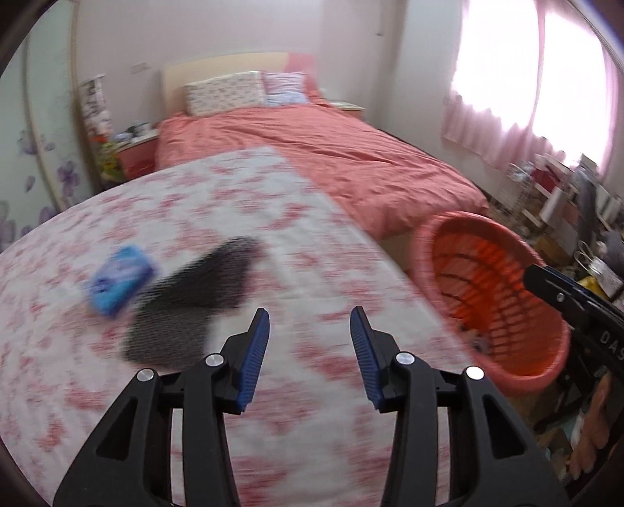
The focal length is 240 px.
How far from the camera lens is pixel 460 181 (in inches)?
39.77

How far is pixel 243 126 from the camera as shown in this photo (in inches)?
54.37

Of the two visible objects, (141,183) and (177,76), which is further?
(177,76)

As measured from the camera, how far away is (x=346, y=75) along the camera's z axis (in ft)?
7.281

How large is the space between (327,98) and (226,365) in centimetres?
292.8

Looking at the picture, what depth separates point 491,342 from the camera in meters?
0.340

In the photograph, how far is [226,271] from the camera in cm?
20.4

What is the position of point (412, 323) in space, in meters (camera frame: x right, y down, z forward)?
(0.084, 0.057, 0.180)

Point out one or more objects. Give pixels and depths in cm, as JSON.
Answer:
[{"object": "blue packet", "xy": [121, 279], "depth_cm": 16.7}, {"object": "tabletop", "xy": [320, 250], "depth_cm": 23.5}]

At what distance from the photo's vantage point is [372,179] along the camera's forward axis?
87.7cm

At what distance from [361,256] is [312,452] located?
177 millimetres

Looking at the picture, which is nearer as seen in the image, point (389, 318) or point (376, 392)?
point (376, 392)

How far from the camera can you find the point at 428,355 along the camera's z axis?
0.523 feet

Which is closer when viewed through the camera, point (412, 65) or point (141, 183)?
point (141, 183)

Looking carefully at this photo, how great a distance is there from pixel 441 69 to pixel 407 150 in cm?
171.9

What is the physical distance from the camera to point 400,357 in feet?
0.247

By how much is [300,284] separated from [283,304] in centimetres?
2.5

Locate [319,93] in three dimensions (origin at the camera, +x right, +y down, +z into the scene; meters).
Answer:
(0.096, -1.669, 2.089)
